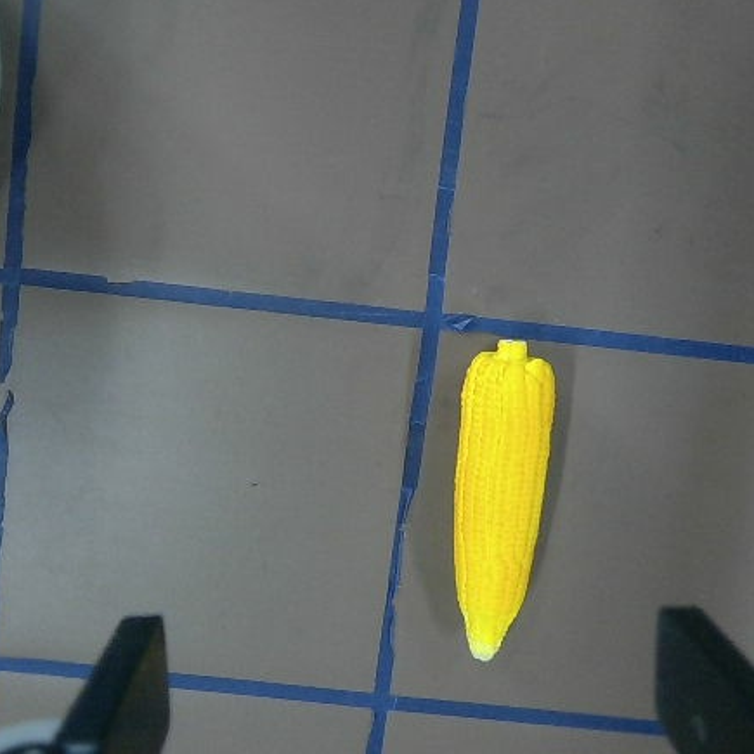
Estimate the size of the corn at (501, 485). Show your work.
Real span ≈ 18.5 cm
Opposite edges: (488, 659), (512, 341)
Span in pixels = √((512 - 488)² + (659 - 341)²) = 319 px
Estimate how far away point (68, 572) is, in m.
0.482
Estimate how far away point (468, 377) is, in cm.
44.4
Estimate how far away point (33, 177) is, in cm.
45.2
